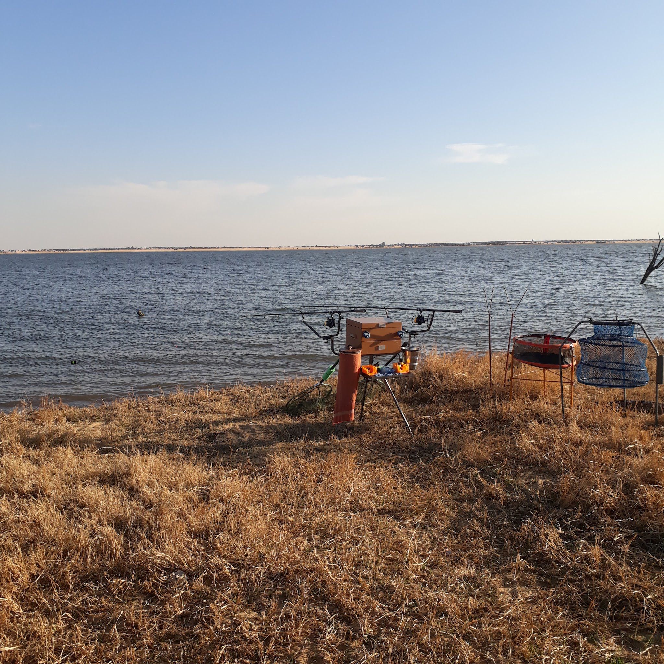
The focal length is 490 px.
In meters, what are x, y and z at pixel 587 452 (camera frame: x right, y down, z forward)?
(2.47, 1.16, 4.69)

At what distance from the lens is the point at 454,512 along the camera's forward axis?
4008mm

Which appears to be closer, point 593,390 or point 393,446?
point 393,446

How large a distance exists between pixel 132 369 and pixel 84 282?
4302 centimetres

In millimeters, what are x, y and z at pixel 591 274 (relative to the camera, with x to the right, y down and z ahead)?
(25687, -5664, 48156)

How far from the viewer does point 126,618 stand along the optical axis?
277 cm

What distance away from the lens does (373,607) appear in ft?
9.43

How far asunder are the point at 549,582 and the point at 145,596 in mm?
2565

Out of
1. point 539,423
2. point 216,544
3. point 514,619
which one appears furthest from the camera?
point 539,423

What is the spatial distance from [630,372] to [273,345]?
39.0 ft

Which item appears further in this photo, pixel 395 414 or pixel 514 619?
pixel 395 414

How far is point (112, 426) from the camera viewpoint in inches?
279

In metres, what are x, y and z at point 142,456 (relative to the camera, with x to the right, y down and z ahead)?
(-1.95, 1.28, 5.00)

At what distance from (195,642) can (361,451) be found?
3038mm

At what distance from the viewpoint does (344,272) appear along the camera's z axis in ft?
208

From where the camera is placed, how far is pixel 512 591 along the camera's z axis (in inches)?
119

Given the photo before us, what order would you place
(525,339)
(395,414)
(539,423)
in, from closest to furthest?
(539,423) < (395,414) < (525,339)

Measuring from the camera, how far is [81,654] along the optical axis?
8.36 ft

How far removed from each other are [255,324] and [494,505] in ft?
57.6

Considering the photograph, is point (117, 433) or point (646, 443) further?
point (117, 433)

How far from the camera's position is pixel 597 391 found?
733 cm

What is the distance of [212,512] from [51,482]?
1694mm

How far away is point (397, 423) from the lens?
20.7 feet
